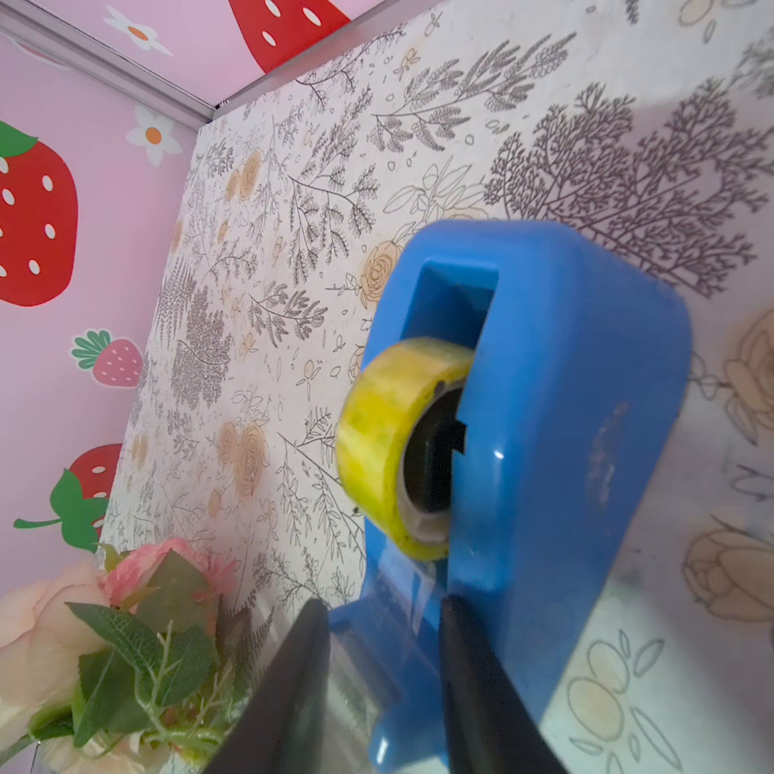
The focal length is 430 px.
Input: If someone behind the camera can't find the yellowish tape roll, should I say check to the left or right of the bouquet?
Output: Right.
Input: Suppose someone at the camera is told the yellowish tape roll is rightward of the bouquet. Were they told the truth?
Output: Yes.
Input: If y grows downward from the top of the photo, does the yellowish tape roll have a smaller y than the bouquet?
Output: Yes.
